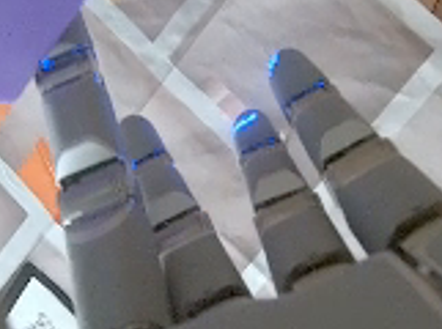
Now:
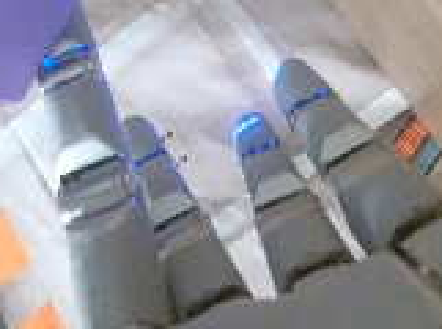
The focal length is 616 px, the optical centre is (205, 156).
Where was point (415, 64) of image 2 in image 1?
out of view
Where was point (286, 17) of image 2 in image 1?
out of view
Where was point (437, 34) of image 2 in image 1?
out of view
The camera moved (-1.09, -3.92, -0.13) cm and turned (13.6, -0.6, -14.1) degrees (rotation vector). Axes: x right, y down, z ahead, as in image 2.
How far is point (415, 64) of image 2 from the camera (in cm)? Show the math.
Same point in image 1: out of view, so can't triangulate
Depth by eye ≈ 41.7 cm
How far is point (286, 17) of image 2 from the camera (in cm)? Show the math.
Same point in image 1: out of view, so can't triangulate
Depth by eye ≈ 52.8 cm
